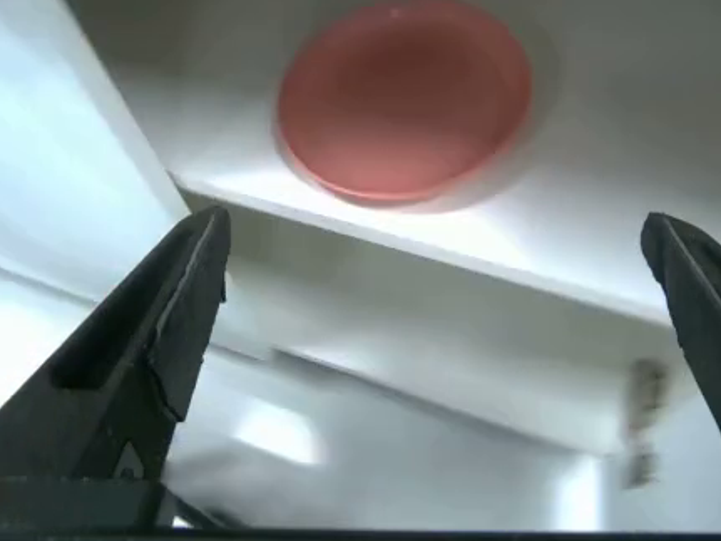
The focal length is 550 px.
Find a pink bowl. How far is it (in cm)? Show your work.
Position in the image: (407, 84)
Edge pixels: (296, 160), (510, 36)
Size in pixels = sqrt((510 - 296)^2 + (160 - 36)^2) = 247 px
True size ≈ 16.9 cm
Depth = focal length * true size / size in pixels = 550 * 16.9 / 247 = 37.6 cm
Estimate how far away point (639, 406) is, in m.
0.496
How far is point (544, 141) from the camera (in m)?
0.385
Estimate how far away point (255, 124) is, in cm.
39.8
